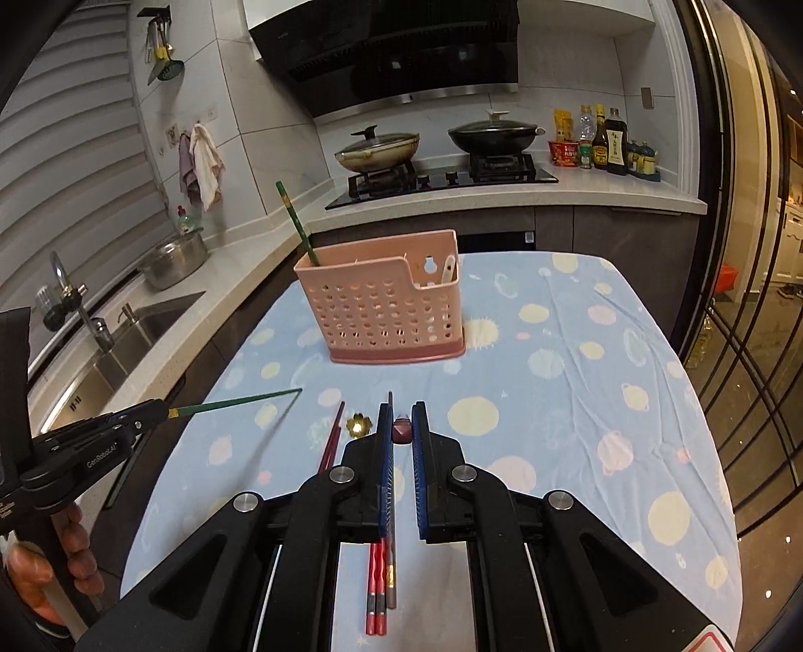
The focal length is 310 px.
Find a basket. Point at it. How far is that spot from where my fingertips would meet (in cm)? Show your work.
Where the fingertips would meet: at (406, 422), depth ~ 12.9 cm
Basket: at (372, 313), depth ~ 35.7 cm
Ahead = object depth - fingertip depth = 35.7 - 12.9 = 22.8 cm
Right of the fingertips ~ -3.7 cm
Down from the fingertips ~ -6.3 cm
Straight-line distance = sqrt(ahead**2 + right**2 + down**2) = sqrt(22.8**2 + (-3.7)**2 + (-6.3)**2) = 23.9 cm
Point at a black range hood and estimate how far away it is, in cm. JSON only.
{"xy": [364, 71], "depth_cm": 87.3}
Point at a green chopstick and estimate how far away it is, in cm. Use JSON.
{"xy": [288, 204], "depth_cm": 34.3}
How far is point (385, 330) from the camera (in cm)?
37.1
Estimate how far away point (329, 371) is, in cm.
41.0
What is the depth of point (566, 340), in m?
0.366
